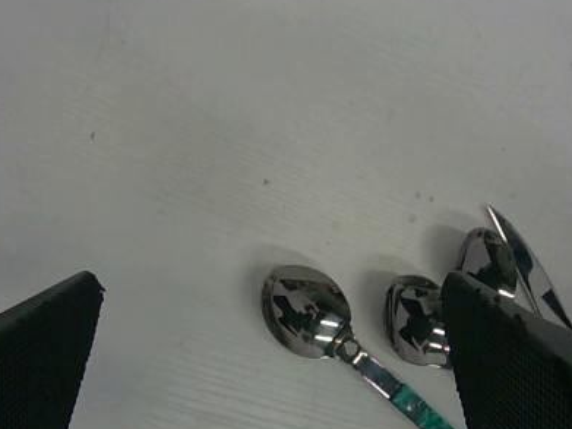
[request] Which side of the teal-handled spoon seen at (306,308) is the inner side, facing the pink-handled spoon seen at (414,315), in the image, left or right?
[reply] right
[request] An arrow in the image starts at the pink-handled spoon seen at (414,315) and ends at the teal-handled spoon seen at (306,308). Ignoring vertical movement, which way does it point, right or left?
[reply] left
